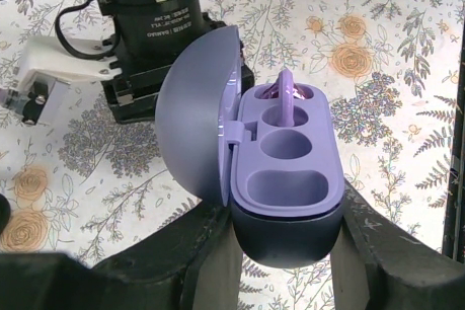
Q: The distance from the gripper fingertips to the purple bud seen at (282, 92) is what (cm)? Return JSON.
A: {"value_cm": 3.9}
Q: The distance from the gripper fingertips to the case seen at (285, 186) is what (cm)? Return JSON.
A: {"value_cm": 4.2}
